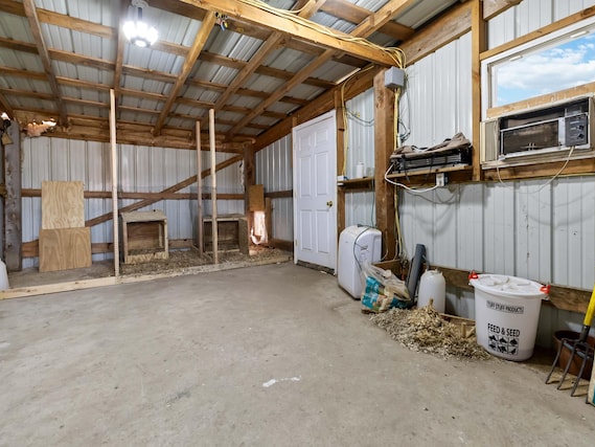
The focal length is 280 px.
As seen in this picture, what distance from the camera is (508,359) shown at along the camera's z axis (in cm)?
185

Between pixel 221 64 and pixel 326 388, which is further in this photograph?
pixel 221 64

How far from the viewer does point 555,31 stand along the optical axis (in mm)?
1947

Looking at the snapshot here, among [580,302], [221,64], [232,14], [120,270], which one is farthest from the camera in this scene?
[120,270]

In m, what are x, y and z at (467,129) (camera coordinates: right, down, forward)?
(1.49, -0.83, 2.49)

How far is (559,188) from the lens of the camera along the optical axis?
1.96m

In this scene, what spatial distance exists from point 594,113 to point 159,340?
3.29 meters

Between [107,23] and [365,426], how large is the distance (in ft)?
12.7

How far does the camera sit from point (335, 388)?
1.54 m

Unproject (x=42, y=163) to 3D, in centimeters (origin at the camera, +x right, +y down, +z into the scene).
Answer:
(-452, -105, 486)

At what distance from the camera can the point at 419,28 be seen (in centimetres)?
287

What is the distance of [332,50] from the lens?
2.95 m

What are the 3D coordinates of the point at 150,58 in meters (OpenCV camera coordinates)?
(-1.75, -1.95, 3.28)

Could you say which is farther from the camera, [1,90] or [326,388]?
[1,90]

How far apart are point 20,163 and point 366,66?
18.6 feet

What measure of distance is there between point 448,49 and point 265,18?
1706mm

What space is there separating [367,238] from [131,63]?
351 centimetres

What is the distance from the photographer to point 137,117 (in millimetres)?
5170

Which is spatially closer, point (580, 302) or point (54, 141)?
point (580, 302)

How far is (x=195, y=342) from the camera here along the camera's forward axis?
205 centimetres

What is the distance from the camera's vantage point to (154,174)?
583 centimetres

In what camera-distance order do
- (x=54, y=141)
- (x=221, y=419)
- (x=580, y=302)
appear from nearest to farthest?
(x=221, y=419) < (x=580, y=302) < (x=54, y=141)

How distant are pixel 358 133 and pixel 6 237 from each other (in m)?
5.59
